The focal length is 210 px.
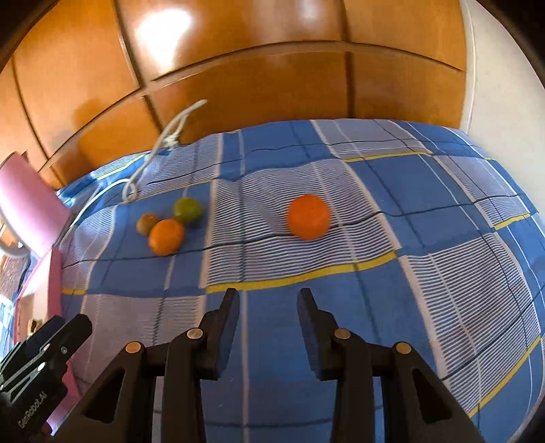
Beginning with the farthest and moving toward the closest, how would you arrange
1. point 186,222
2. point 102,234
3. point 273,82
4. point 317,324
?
point 273,82
point 102,234
point 186,222
point 317,324

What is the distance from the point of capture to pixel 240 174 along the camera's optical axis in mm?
268

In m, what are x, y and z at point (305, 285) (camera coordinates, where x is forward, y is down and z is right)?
(0.157, 0.036, 0.029)

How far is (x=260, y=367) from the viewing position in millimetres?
122

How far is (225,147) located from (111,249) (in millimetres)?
240

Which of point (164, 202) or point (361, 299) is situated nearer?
point (361, 299)

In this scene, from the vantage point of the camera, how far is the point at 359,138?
0.942ft

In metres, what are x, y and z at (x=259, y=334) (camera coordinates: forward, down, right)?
(0.138, 0.069, -0.006)

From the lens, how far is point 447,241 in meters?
0.150

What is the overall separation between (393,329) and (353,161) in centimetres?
21.3

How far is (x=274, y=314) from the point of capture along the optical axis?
0.146 m

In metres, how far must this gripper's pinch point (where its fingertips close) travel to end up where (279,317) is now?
0.027

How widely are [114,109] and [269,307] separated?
47.2 cm

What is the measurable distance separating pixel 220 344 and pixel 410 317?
0.429ft

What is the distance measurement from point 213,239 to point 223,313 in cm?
12.4

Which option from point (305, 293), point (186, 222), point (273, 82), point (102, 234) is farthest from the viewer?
point (273, 82)

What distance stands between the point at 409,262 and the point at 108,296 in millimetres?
300

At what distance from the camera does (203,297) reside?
166 mm

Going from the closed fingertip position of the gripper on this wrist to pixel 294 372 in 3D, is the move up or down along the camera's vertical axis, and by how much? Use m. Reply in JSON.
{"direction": "down", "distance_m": 0.051}

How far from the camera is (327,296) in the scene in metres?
0.147

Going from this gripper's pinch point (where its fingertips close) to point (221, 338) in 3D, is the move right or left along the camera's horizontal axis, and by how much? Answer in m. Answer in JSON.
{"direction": "left", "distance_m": 0.020}

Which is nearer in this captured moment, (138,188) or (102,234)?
(102,234)

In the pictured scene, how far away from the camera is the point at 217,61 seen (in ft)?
0.864

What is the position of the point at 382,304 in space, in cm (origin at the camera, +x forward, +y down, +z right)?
(13.2, 4.9, 8.4)

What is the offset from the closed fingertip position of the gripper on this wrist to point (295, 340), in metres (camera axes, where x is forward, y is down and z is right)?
(0.001, 0.034, 0.018)

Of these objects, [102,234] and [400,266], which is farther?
[102,234]

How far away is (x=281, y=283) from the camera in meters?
0.163
